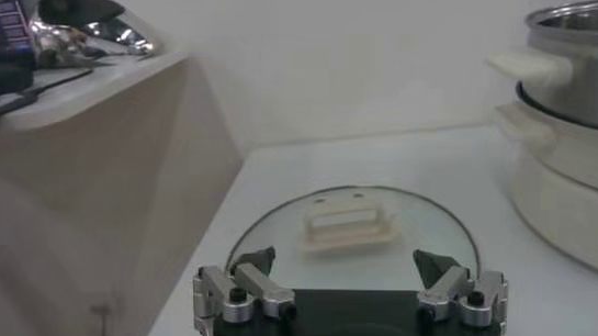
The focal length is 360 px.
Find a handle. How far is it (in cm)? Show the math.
Location: (525, 130)
Endpoints: (513, 139), (532, 116)
Size in the image = sqrt((532 - 513)^2 + (139 - 116)^2) = 30 px
True size ≈ 3.0 cm
Distance from the camera = focal length * true size / size in the image = 360 * 3.0 / 30 = 36.0 cm
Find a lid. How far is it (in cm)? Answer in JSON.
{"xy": [345, 233], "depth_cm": 39.0}
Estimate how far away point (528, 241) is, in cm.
39.1
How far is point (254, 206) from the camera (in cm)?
51.9
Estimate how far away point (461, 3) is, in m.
0.57
